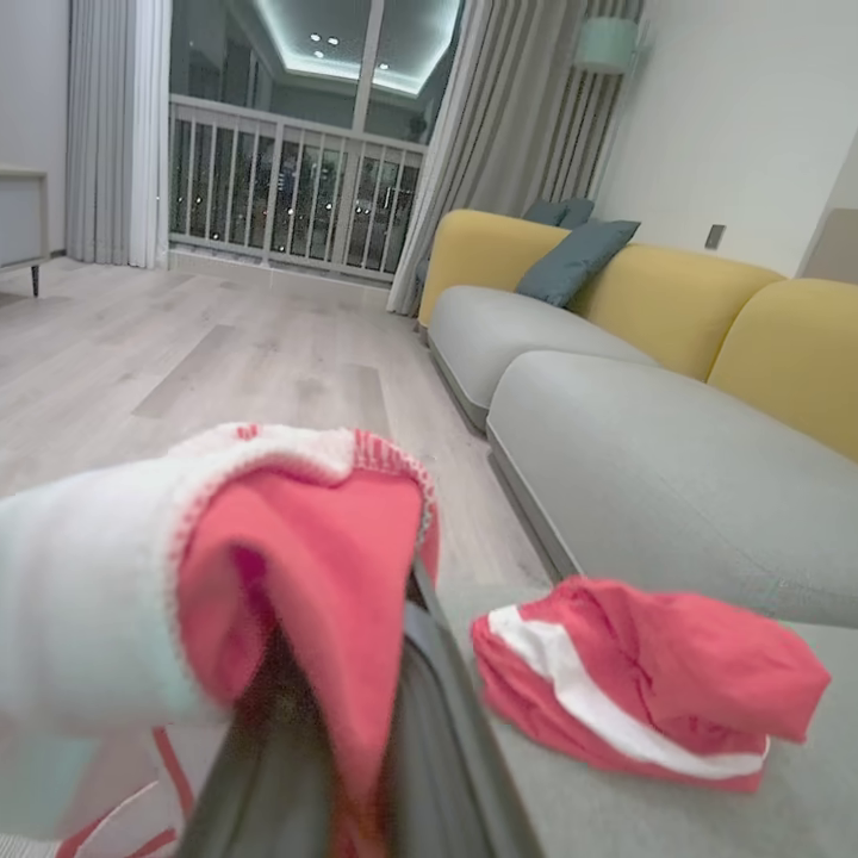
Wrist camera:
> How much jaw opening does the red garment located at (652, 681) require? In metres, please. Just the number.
0.099
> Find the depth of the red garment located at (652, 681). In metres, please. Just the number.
0.344
